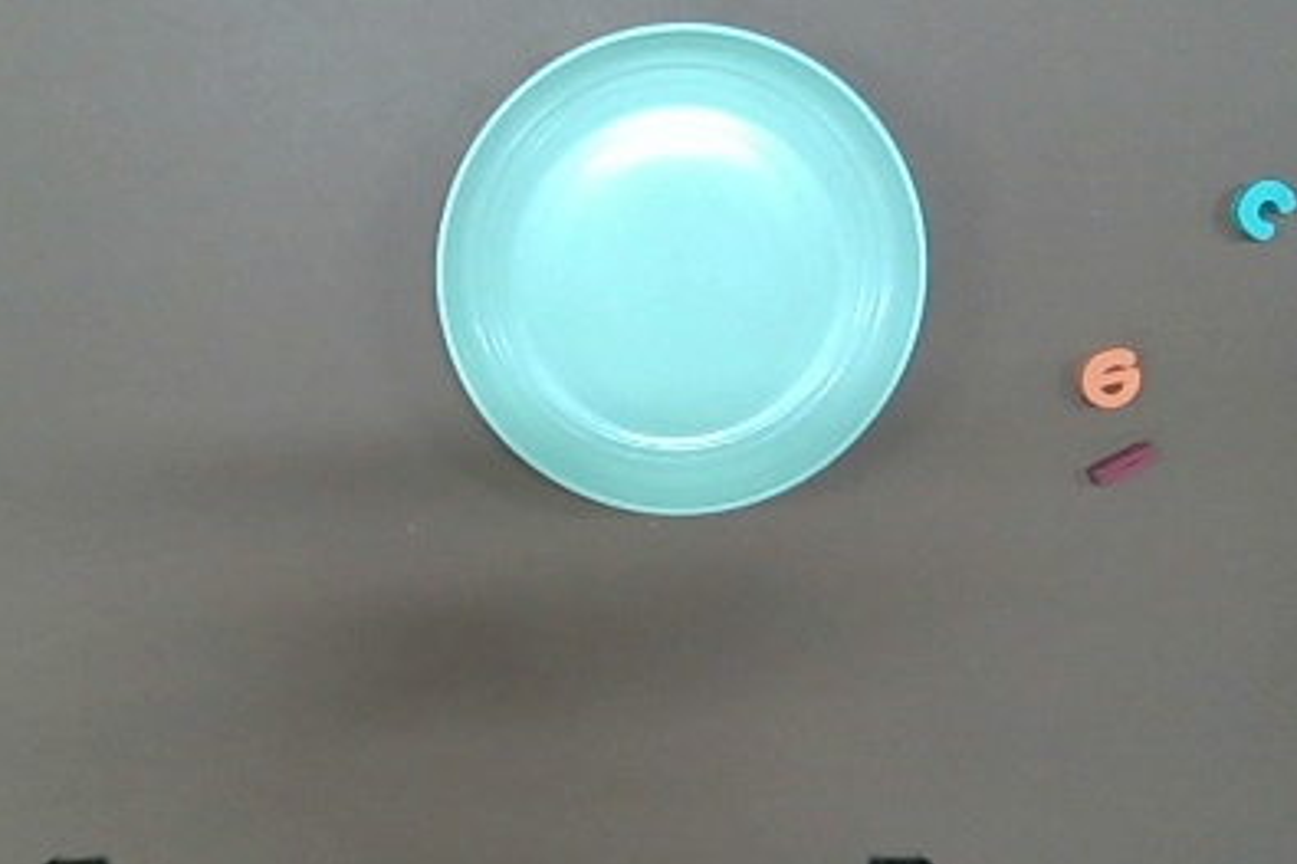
**Question:** Looking at the picture, what's the actual width of the green plate @ (684,257)?
A. 9 centimeters
B. 43 centimeters
C. 95 centimeters
D. 20 centimeters
**Answer:** D.

